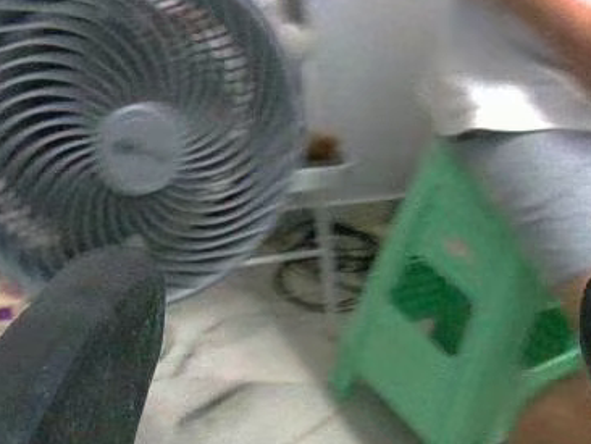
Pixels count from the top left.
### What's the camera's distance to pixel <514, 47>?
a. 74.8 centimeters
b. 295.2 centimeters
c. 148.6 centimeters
a

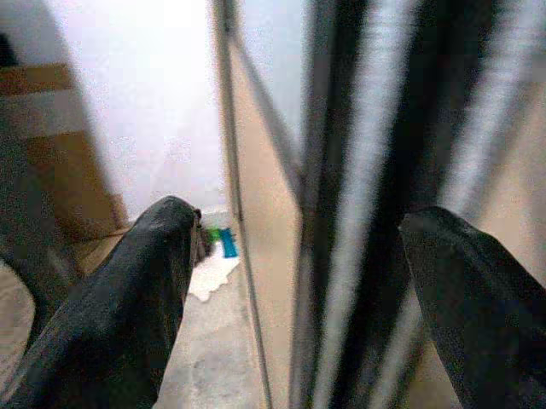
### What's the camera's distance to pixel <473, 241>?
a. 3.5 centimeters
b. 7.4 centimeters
b

